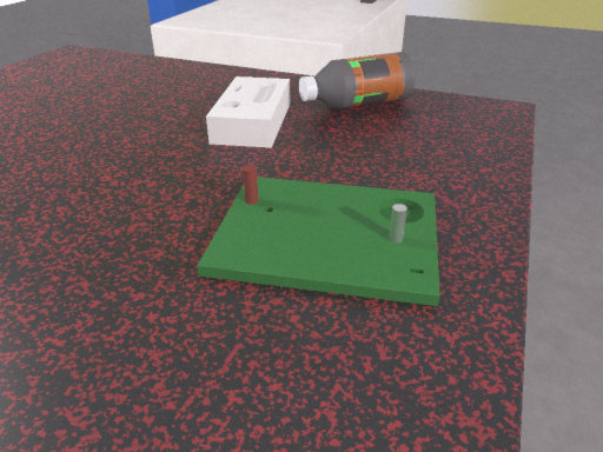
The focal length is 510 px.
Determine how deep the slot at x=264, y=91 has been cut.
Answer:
0.6 centimeters
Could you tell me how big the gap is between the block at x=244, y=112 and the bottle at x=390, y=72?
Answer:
1.4 centimeters
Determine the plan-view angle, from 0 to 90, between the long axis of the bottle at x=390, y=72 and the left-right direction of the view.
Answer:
22°
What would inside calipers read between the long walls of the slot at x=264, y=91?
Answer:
2.2 centimeters
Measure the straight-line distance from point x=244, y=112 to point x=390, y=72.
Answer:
20.6 centimeters
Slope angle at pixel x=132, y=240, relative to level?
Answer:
0°
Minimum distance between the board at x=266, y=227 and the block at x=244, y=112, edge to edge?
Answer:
8.7 centimeters
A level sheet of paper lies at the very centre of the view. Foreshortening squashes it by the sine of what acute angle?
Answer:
34°
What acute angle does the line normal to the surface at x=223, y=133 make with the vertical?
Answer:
90°
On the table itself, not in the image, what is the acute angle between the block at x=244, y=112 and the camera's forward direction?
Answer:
8°
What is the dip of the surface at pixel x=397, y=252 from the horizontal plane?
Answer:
0°
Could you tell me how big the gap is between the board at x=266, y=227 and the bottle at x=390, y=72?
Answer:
18.6 centimeters
